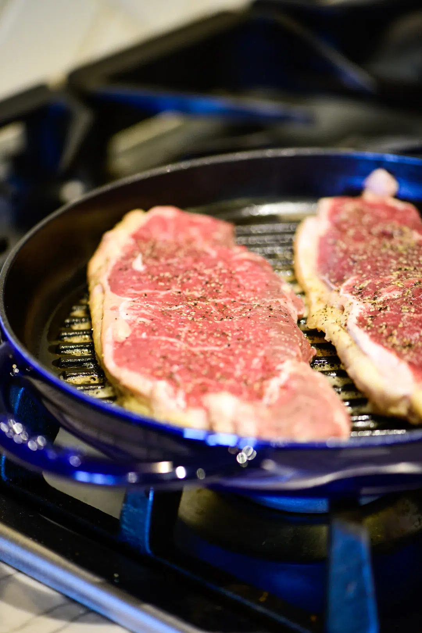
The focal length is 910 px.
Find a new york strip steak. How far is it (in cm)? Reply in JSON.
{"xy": [206, 332], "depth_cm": 58.5}
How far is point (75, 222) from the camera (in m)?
0.68
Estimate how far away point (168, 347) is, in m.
0.57
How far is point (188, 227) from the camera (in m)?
0.69
